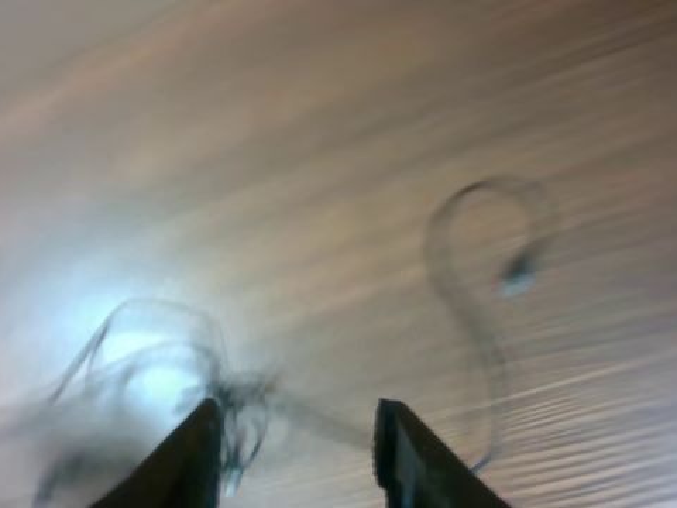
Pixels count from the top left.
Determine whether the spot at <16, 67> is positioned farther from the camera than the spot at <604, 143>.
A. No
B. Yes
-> B
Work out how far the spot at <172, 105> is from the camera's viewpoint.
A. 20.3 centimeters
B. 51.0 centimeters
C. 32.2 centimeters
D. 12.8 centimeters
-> B
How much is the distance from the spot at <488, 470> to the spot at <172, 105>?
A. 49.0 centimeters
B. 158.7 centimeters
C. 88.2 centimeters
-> A
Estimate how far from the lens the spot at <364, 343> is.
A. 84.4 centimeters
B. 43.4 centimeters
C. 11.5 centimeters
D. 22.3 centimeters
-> B
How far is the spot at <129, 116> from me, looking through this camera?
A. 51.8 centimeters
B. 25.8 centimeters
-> A
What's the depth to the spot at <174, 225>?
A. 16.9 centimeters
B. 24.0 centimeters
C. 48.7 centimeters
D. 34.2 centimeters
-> C
